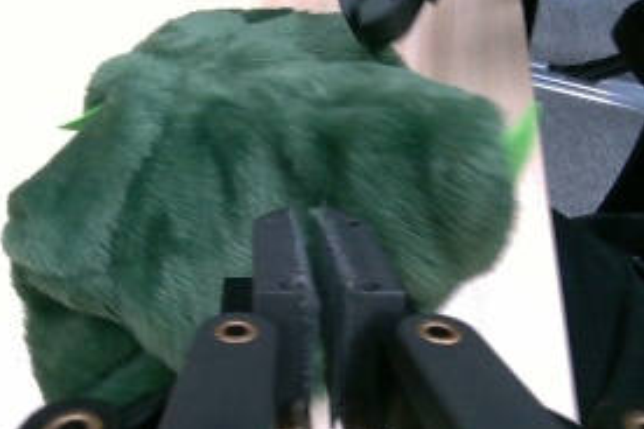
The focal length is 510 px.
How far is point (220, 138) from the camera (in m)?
0.139
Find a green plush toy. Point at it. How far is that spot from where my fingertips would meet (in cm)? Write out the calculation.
Where the fingertips would meet: pixel (304, 253), depth ≈ 11.4 cm
Green plush toy: pixel (253, 120), depth ≈ 13.8 cm
Forward = object depth - fingertip depth = 13.8 - 11.4 = 2.4 cm
Right of the fingertips ≈ -1.2 cm
Down from the fingertips ≈ -3.5 cm
Total distance = √(forward² + right² + down²) = √(2.4² + (-1.2)² + (-3.5)²) = 4.4 cm
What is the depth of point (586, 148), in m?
1.028
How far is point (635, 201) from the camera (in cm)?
39.4
